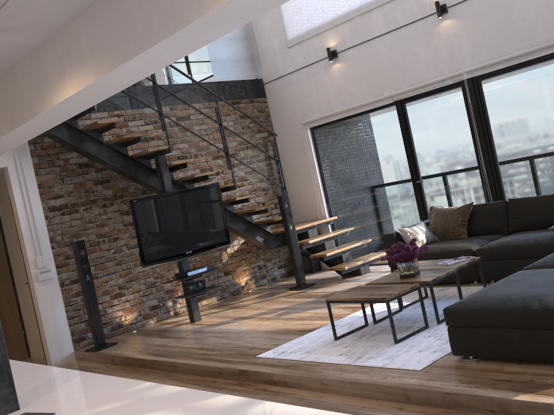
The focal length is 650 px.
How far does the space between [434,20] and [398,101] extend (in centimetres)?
108

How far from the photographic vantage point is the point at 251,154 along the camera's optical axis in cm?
810

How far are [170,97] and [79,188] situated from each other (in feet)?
4.95

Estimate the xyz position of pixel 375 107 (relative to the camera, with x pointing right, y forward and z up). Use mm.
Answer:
(1261, 8277, 1275)

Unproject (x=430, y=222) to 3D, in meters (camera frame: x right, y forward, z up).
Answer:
(1.70, 7.17, -0.17)

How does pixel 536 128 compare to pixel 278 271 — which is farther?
pixel 278 271

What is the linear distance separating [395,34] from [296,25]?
1694mm

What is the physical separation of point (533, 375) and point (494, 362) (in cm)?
35

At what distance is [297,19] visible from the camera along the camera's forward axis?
8.91 metres

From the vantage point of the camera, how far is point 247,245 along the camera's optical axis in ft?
29.9

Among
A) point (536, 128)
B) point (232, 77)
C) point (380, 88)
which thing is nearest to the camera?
point (536, 128)

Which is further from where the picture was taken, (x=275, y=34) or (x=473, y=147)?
(x=275, y=34)

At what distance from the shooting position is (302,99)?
914 centimetres

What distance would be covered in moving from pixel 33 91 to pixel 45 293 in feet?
10.0

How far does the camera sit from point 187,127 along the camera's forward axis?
752cm

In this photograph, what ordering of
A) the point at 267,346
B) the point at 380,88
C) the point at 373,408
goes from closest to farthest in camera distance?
the point at 373,408, the point at 267,346, the point at 380,88

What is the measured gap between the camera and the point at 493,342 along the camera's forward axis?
12.7ft

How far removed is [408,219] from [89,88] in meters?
4.97

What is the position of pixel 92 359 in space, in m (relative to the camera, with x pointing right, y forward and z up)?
(-1.98, 7.01, -1.63)

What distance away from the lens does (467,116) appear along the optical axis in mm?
7383

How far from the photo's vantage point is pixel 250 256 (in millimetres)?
9123

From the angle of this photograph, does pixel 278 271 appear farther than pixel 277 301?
Yes

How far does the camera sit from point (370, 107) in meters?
8.26
